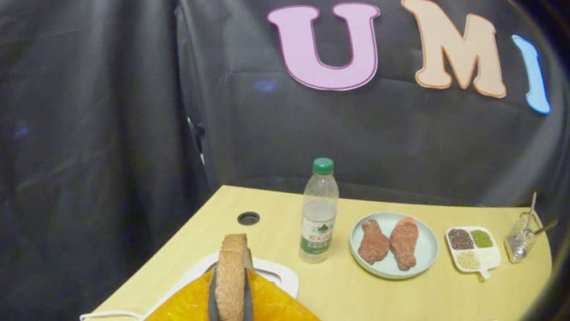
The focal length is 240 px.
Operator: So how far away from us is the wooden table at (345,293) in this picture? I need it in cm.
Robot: 36.8
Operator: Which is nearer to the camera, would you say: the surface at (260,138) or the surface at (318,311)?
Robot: surface at (318,311)
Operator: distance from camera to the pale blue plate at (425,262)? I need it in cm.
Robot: 40.9
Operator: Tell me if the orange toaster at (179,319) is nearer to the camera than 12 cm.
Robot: Yes.
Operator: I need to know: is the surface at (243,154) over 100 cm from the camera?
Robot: No.
